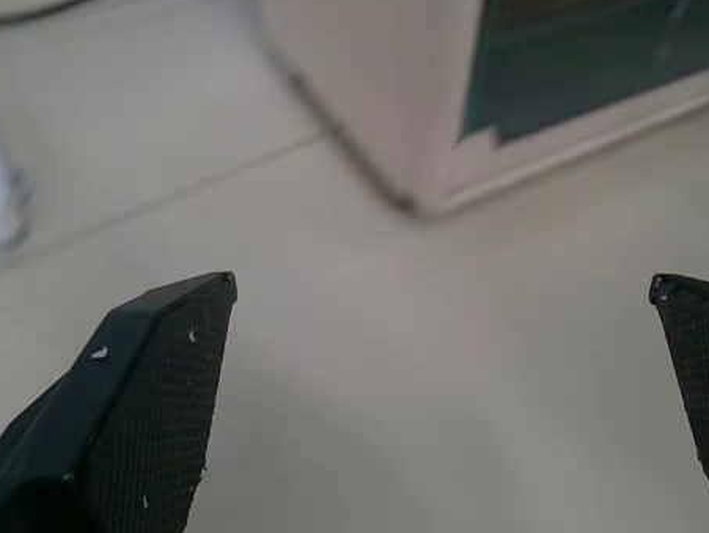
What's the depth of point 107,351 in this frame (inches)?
Maybe 2.8 inches.
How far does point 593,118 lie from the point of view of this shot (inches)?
12.0 inches.
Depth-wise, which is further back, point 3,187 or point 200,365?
Point 3,187 is more distant.
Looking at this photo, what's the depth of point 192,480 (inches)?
Approximately 3.2 inches.
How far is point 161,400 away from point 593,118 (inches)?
About 11.2 inches.
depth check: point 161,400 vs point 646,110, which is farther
That would be point 646,110.
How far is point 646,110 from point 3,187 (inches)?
roughly 12.7 inches
